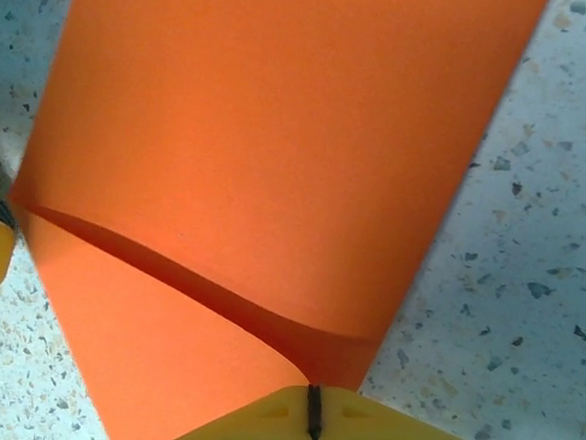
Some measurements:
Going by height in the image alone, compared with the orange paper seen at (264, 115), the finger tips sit lower.
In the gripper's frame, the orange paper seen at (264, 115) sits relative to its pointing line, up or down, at 4.9 cm up.
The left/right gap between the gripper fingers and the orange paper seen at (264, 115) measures 1.2 cm left.
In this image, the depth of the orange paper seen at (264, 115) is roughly 11.1 cm.
